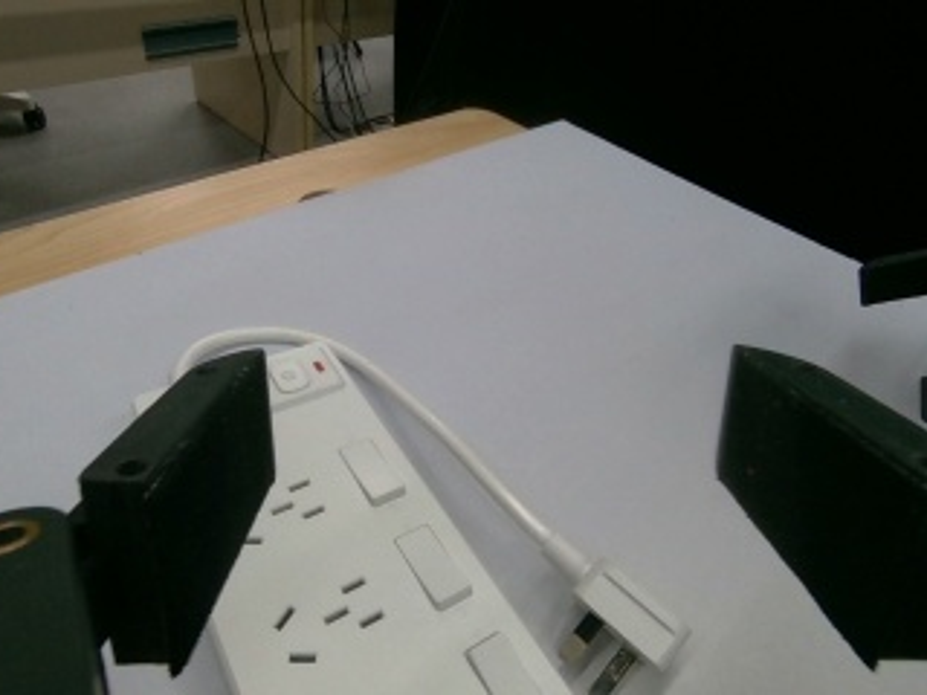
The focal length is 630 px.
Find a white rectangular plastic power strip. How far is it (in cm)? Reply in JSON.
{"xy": [366, 609], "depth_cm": 19.9}
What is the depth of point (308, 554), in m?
0.210
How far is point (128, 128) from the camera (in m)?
1.789
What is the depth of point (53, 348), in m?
0.300
